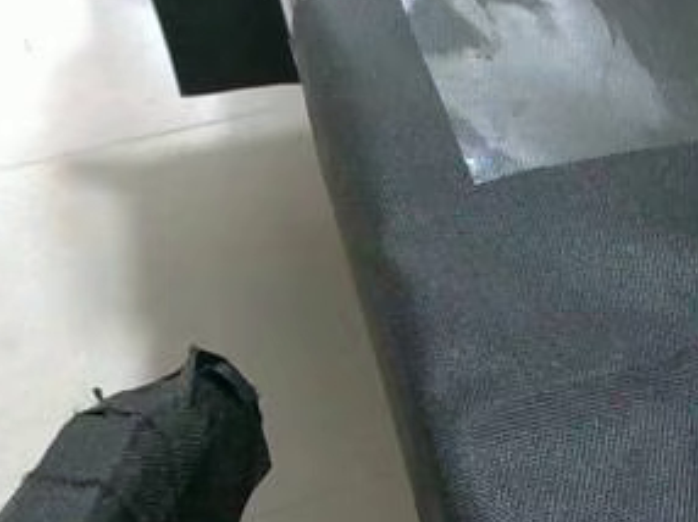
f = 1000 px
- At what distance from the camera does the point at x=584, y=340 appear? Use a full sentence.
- The image puts the point at x=584, y=340 at a depth of 12.0 centimetres.
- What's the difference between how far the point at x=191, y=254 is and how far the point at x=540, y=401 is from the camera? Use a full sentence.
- Behind the point at x=540, y=401, at a greater camera distance, sits the point at x=191, y=254, by 77.4 centimetres.
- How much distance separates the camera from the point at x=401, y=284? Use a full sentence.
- From the lens, the point at x=401, y=284 is about 13.1 centimetres away.
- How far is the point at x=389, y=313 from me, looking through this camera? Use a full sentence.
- The range from the camera to the point at x=389, y=313 is 13.0 centimetres.
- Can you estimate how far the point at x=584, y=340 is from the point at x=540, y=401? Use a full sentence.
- The direct distance between the point at x=540, y=401 and the point at x=584, y=340 works out to 1.1 centimetres.
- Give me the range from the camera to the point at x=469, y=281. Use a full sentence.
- The depth of the point at x=469, y=281 is 12.9 centimetres.
